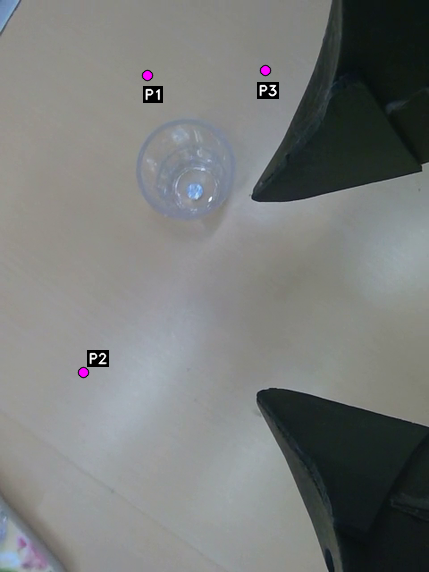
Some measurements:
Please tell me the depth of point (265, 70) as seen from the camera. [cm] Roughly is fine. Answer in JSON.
{"answer_cm": 29}

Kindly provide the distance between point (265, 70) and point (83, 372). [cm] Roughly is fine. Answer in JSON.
{"answer_cm": 30}

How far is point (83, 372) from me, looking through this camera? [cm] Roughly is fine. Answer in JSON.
{"answer_cm": 31}

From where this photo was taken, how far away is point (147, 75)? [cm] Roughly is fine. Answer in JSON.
{"answer_cm": 29}

